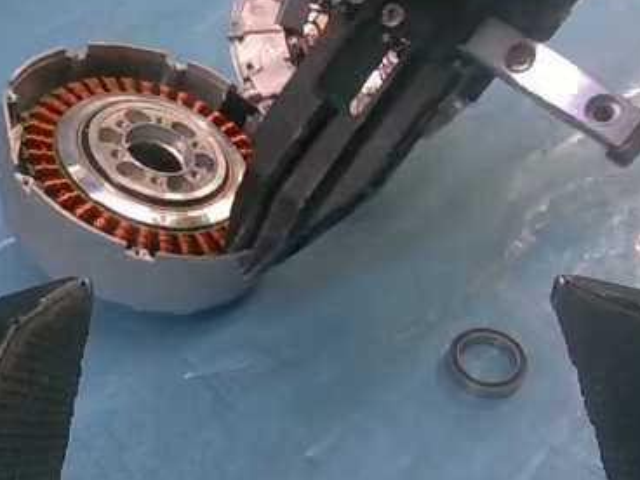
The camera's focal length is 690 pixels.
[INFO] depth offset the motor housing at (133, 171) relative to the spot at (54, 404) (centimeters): 11
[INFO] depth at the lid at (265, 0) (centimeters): 21
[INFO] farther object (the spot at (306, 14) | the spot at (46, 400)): spot at (306, 14)
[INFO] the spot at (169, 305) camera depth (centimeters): 18
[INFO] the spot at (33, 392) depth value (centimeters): 8
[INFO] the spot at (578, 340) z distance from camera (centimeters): 10
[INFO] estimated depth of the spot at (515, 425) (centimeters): 18
